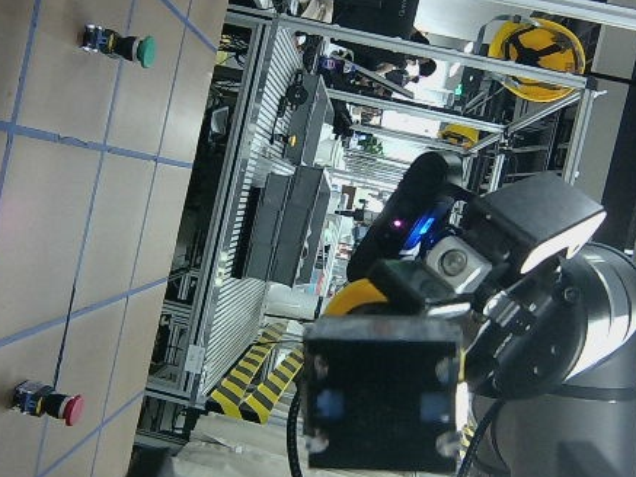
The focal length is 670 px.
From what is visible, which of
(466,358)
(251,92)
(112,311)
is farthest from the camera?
(251,92)

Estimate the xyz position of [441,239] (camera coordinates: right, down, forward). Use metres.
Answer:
(0.045, 0.000, 0.249)

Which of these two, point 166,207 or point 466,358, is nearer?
point 466,358

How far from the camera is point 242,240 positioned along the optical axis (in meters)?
2.172

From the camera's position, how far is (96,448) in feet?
3.935

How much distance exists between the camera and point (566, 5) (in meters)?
1.266

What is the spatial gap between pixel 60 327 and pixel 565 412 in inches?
27.92

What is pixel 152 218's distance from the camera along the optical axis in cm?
120.1

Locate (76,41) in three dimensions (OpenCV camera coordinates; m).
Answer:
(-0.278, -0.227, 0.768)

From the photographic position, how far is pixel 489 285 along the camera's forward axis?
244 mm

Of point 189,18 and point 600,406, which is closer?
point 600,406

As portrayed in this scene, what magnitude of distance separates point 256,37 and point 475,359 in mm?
1736

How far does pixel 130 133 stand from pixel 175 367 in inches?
45.30

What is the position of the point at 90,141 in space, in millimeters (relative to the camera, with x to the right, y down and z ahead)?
(-294, -126, 868)

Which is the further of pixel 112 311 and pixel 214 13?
pixel 214 13

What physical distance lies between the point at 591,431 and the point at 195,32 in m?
1.001

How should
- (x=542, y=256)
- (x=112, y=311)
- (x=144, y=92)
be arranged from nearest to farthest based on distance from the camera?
1. (x=542, y=256)
2. (x=144, y=92)
3. (x=112, y=311)

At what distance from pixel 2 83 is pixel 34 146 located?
10.3cm

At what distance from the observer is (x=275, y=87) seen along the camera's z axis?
6.754 feet

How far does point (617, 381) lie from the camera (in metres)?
0.408

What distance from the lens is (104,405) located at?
3.861ft

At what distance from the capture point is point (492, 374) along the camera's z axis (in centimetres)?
30.7

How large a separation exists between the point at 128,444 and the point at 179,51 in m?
0.805
